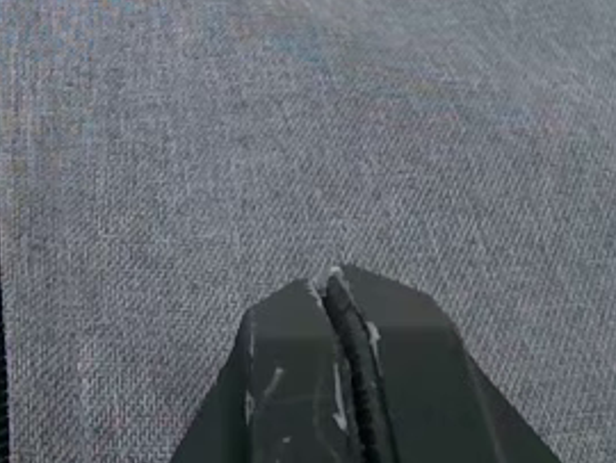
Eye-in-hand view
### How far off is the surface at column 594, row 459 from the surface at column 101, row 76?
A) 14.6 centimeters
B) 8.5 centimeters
B) 8.5 centimeters

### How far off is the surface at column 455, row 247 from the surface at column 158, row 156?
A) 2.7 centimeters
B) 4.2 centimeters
B) 4.2 centimeters

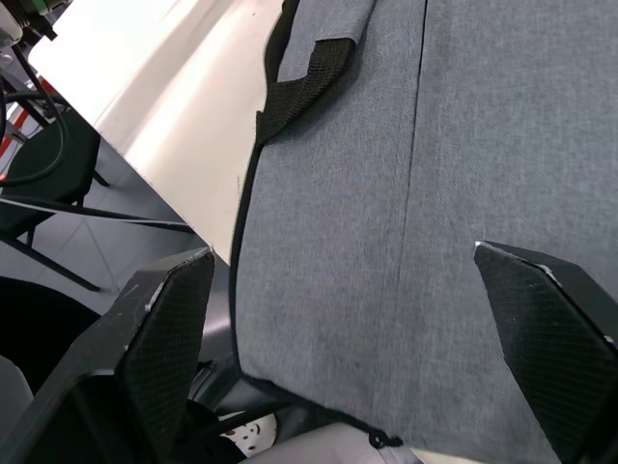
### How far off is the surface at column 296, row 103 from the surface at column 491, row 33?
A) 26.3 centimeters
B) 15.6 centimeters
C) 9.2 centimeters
C) 9.2 centimeters

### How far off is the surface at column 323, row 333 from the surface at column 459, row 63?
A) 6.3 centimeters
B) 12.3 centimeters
B) 12.3 centimeters

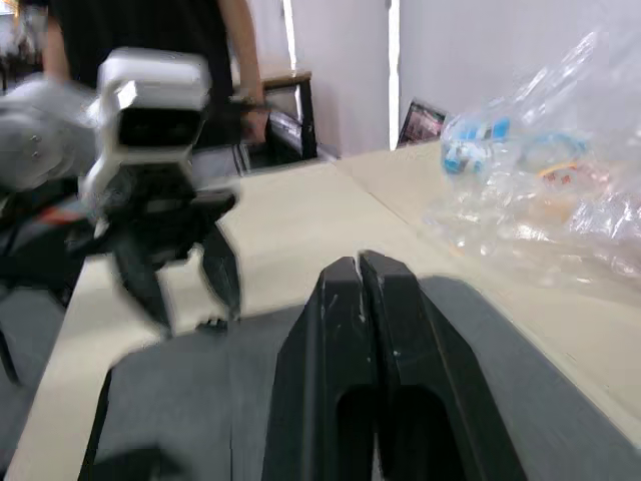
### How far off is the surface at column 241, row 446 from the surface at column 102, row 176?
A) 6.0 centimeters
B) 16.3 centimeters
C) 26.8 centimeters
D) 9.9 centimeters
B) 16.3 centimeters

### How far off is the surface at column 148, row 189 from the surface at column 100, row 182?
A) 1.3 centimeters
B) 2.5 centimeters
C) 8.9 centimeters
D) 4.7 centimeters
B) 2.5 centimeters

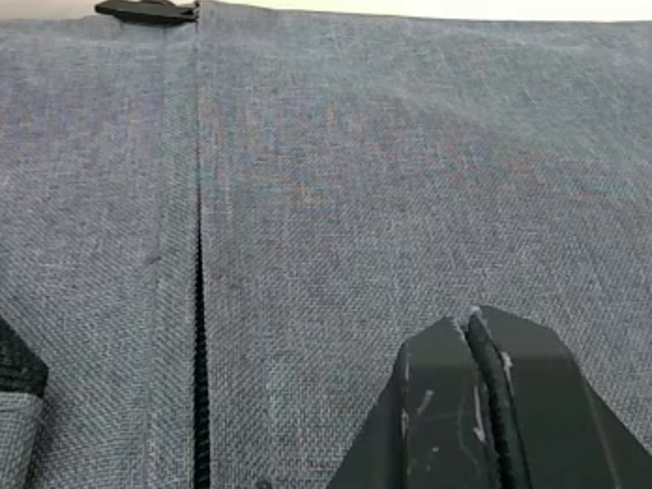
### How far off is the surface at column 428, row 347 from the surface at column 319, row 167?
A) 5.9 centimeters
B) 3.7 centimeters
A) 5.9 centimeters

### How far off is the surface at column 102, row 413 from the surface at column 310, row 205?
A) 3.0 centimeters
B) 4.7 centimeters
B) 4.7 centimeters

